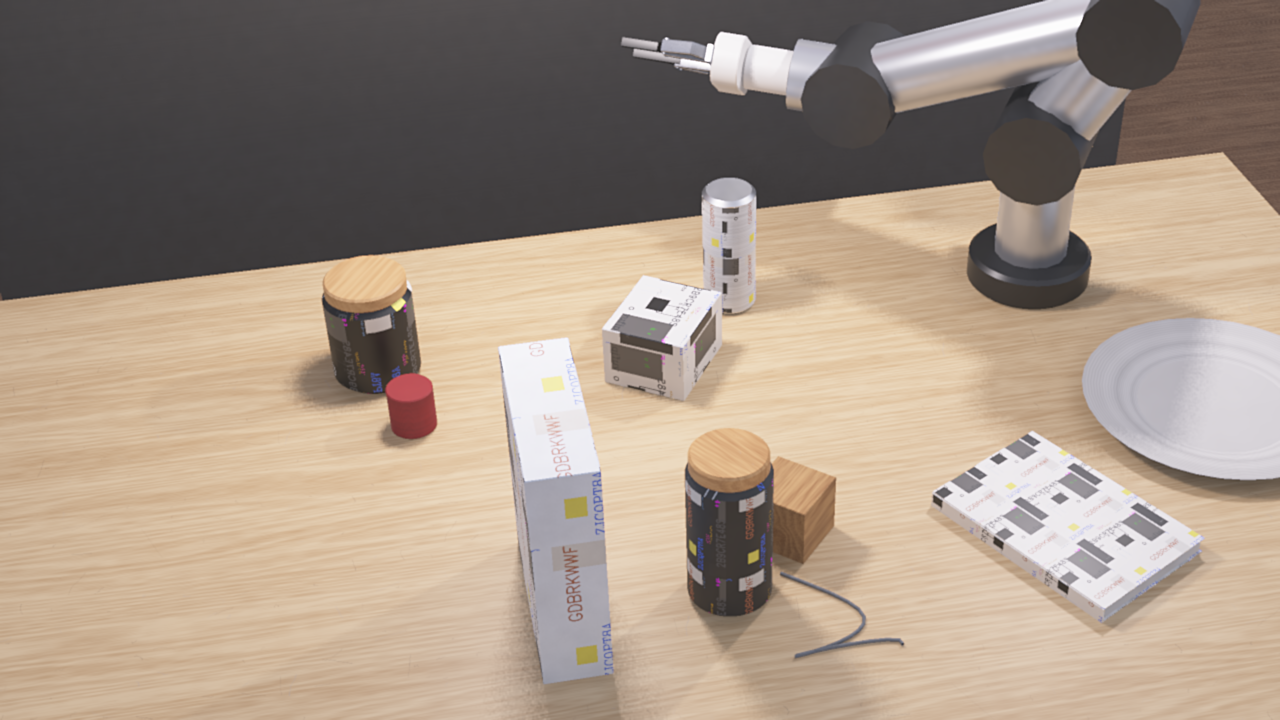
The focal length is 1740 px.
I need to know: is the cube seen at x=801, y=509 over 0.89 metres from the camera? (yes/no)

Yes.

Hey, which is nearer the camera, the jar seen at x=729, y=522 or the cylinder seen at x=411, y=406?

The jar.

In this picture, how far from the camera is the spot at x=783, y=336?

1.73 metres.

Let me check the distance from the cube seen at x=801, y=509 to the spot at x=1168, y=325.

0.49 metres.

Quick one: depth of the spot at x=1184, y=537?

1.46 metres.

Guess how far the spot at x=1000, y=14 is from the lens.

1.67 metres.

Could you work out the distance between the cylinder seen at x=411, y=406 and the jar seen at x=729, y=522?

0.38 metres.

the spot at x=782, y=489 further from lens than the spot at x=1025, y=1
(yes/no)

No.

